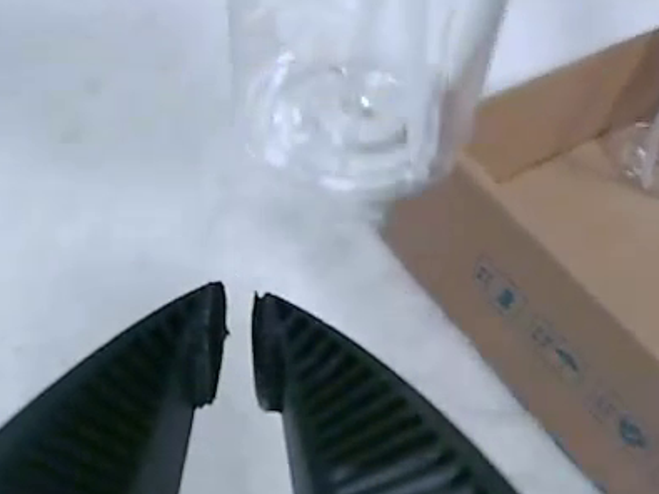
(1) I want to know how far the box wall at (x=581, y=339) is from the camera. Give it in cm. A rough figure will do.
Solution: 20
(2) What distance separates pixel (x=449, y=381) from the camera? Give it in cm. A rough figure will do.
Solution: 23
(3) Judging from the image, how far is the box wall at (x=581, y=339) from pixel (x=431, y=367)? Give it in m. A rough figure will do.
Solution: 0.05
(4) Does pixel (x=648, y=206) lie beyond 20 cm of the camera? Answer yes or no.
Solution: yes
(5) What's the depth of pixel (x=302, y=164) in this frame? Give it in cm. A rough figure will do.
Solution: 27
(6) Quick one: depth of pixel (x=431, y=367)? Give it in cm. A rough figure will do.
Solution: 23
